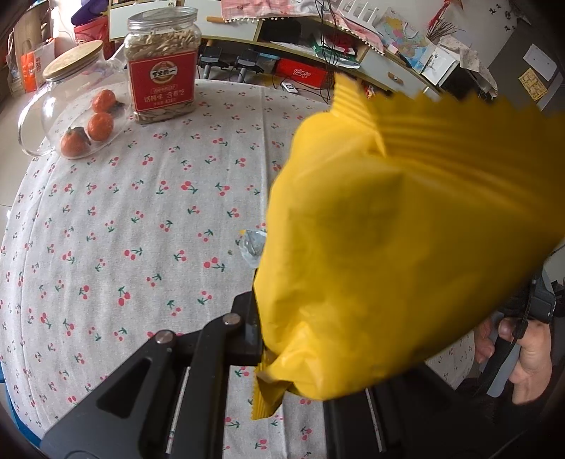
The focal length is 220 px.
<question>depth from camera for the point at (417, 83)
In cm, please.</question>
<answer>88 centimeters</answer>
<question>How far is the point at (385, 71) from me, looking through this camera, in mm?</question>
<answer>860 millimeters</answer>
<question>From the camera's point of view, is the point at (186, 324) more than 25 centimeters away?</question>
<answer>no</answer>
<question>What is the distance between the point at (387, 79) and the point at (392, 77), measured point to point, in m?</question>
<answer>0.04 meters</answer>
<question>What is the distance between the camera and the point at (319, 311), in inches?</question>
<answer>2 inches</answer>
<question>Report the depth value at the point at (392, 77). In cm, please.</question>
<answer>89 centimeters</answer>
